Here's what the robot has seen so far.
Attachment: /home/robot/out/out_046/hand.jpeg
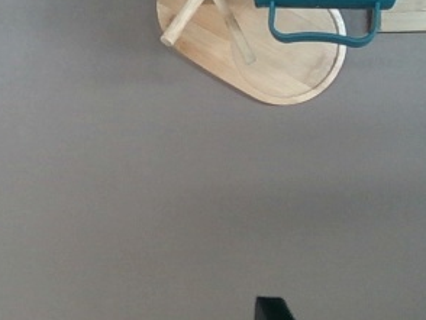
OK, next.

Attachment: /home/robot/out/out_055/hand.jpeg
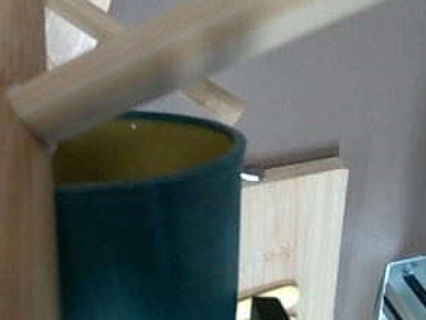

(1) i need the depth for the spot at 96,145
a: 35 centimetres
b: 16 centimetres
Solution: b
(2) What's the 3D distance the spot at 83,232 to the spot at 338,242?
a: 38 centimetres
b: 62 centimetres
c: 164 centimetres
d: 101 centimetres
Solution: a
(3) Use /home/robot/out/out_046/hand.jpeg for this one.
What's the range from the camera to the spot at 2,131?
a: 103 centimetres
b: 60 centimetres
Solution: b
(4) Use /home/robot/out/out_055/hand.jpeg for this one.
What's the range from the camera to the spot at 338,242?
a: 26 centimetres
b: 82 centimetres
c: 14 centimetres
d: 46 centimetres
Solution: d
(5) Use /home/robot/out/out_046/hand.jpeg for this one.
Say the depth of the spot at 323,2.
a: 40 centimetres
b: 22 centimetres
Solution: a
